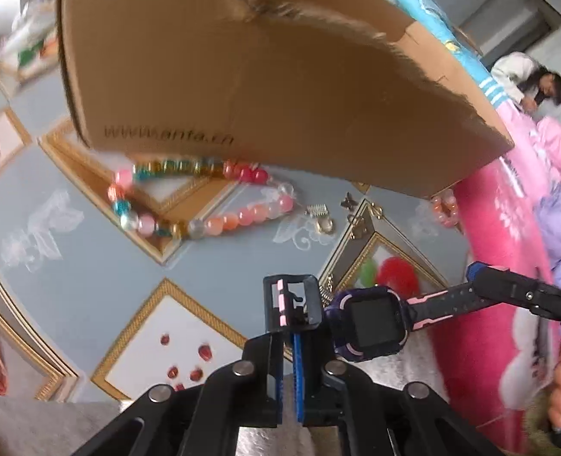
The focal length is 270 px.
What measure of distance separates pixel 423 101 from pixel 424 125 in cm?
2.4

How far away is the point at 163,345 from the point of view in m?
0.114

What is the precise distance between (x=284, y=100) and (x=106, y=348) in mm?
153

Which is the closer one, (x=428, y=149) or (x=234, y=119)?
(x=234, y=119)

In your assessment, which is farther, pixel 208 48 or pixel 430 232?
pixel 430 232

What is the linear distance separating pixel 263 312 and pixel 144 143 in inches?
4.82

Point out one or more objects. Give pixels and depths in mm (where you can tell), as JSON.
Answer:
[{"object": "multicoloured bead bracelet", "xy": [197, 200]}, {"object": "person", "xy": [533, 80]}, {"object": "patterned tabletop", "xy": [89, 274], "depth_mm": 111}, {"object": "strap", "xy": [289, 304], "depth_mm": 99}, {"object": "open cardboard box", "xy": [261, 84], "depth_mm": 113}]

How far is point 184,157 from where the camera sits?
0.158m

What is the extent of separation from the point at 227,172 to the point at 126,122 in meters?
0.070

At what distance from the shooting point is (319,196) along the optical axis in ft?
0.621

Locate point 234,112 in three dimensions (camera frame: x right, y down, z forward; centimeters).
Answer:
(-2.4, -6.1, 12.9)

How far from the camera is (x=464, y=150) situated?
0.163 metres

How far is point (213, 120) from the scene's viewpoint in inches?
5.23

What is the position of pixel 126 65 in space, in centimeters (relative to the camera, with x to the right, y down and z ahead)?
(-6.8, -7.5, 8.7)

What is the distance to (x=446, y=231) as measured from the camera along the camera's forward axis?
0.244 metres

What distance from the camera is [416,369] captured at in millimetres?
188

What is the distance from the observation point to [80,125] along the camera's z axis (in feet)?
0.366

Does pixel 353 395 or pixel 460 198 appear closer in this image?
pixel 353 395
